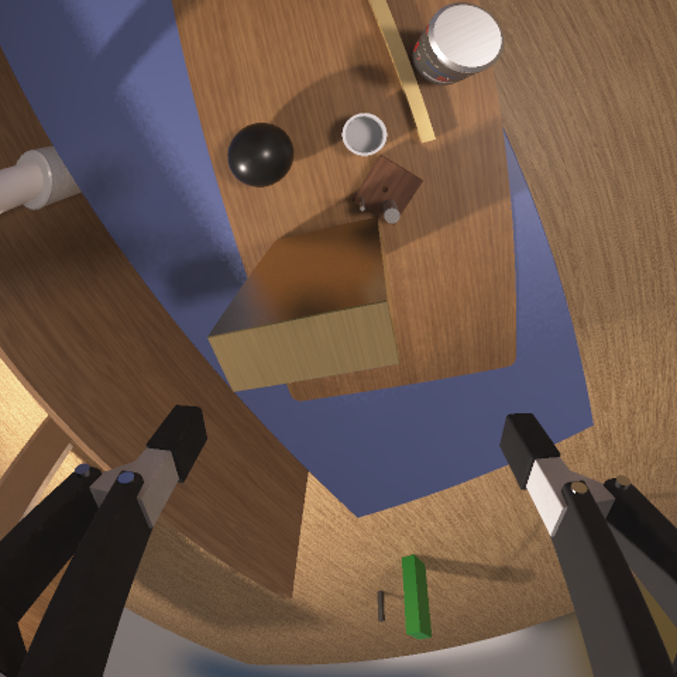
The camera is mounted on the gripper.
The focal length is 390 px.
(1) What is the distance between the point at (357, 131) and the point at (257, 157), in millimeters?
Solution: About 121 mm
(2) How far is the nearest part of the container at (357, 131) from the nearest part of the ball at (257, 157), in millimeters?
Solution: About 53 mm
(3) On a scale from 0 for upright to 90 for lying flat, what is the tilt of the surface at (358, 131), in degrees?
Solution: About 89°
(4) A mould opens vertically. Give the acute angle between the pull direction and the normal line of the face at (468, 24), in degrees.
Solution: About 0°
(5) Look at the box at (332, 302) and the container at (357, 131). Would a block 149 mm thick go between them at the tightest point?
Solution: Nope
